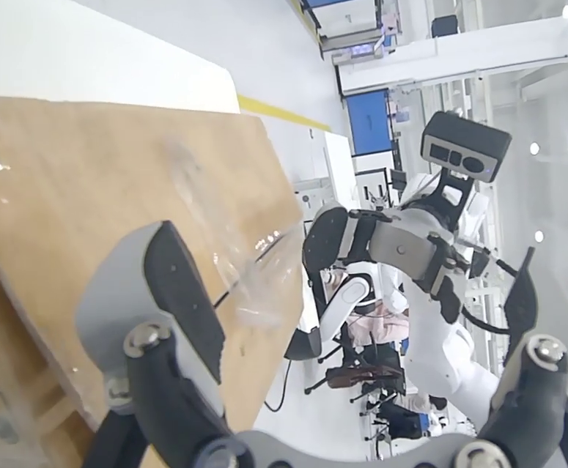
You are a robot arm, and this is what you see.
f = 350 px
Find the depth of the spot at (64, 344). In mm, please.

143 millimetres

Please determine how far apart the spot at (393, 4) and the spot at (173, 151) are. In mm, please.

6498 millimetres

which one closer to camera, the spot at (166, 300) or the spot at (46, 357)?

the spot at (166, 300)

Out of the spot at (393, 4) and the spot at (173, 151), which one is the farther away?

the spot at (393, 4)

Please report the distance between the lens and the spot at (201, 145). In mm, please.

261 millimetres

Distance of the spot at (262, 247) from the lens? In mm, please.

299 millimetres

